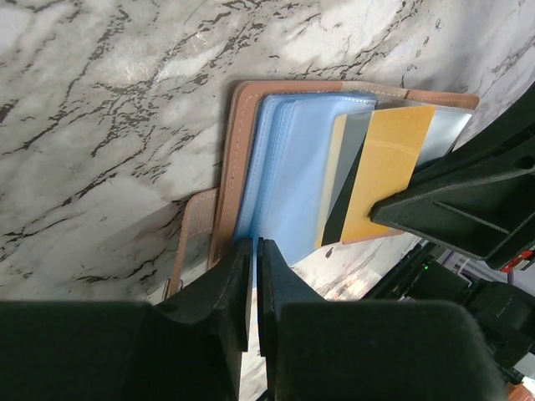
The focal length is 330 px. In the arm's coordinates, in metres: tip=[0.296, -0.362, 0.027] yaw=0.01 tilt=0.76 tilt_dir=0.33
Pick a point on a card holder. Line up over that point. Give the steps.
Card holder: pixel (226, 167)
Where the gripper would land: (255, 246)
Error right in the image ≈ -0.008 m
Error up in the image ≈ 0.042 m
Image right, in the arm's axes = (cos(yaw), sin(yaw)) = (cos(0.01), sin(0.01)) = (1.000, 0.010)
Image up, in the arm's axes = (-sin(yaw), cos(yaw)) = (-0.010, 1.000)
Move = error right × image right + error up × image up = -0.008 × (1.000, 0.010) + 0.042 × (-0.010, 1.000) = (-0.008, 0.042) m
Goal = tip + move = (0.296, -0.362) + (-0.008, 0.042) = (0.288, -0.320) m
Length of the move = √((-0.008)² + 0.042²) = 0.043 m
Lined up before moving (within 0.02 m)? 0.043 ≥ 0.02, so no
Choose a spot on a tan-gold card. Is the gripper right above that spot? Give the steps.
Tan-gold card: pixel (380, 167)
Where the gripper would land: (255, 246)
Error right in the image ≈ 0.076 m
Error up in the image ≈ 0.016 m
Image right, in the arm's axes = (cos(yaw), sin(yaw)) = (cos(0.01), sin(0.01)) = (1.000, 0.010)
Image up, in the arm's axes = (-sin(yaw), cos(yaw)) = (-0.010, 1.000)
Move = error right × image right + error up × image up = 0.076 × (1.000, 0.010) + 0.016 × (-0.010, 1.000) = (0.076, 0.017) m
Goal = tip + move = (0.296, -0.362) + (0.076, 0.017) = (0.372, -0.345) m
Length of the move = √(0.076² + 0.017²) = 0.078 m
Lined up (within 0.02 m)? 0.078 ≥ 0.02, so no
